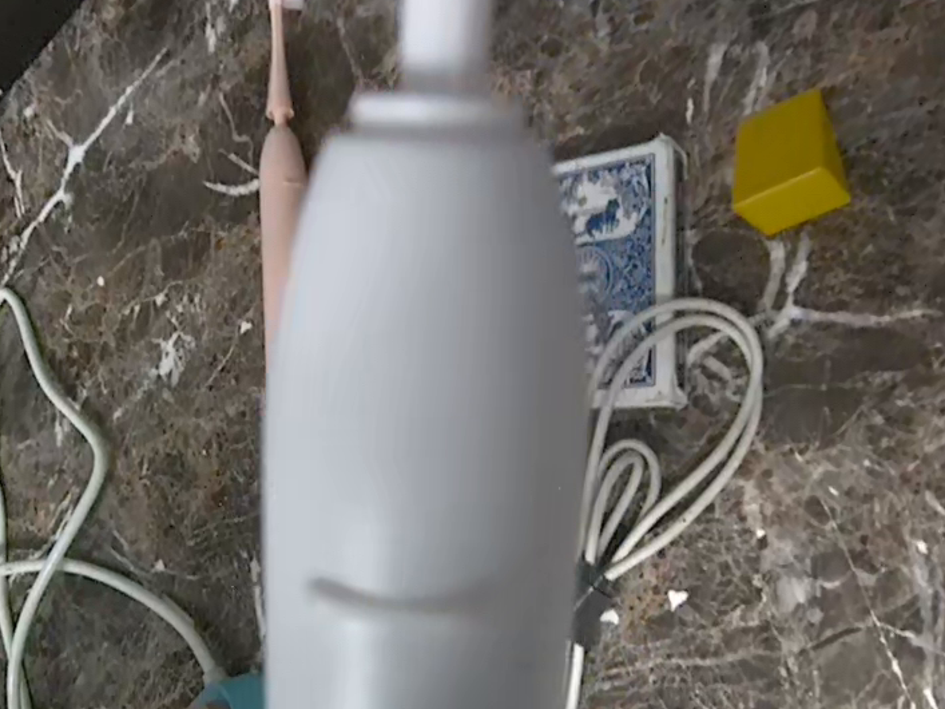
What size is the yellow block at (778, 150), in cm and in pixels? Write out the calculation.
True size: about 4.0 cm
Edge pixels: (766, 110), (801, 225)
Size in the image = sqrt((801 - 766)^2 + (225 - 110)^2) = 120 px
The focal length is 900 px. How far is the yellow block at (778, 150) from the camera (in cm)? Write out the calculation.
Distance = focal length * true size / size in the image = 900 * 4.0 / 120 = 30.0 cm
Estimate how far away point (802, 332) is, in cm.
31.3
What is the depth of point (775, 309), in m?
0.318
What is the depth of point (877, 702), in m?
0.296
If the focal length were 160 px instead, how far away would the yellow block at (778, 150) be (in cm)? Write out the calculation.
Distance = focal length * true size / size in the image = 160 * 4.0 / 120 = 5.3 cm
